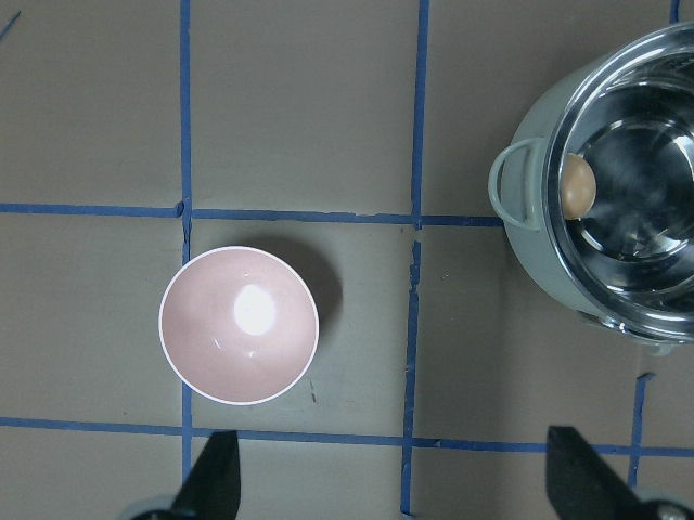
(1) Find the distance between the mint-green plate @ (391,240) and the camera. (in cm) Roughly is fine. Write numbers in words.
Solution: not in frame
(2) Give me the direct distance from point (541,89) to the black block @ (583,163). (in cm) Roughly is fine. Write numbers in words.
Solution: no black block visible
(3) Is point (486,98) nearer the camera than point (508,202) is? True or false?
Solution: false
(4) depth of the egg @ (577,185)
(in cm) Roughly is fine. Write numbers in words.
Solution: forty-three centimetres
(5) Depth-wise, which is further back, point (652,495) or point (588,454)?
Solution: point (652,495)
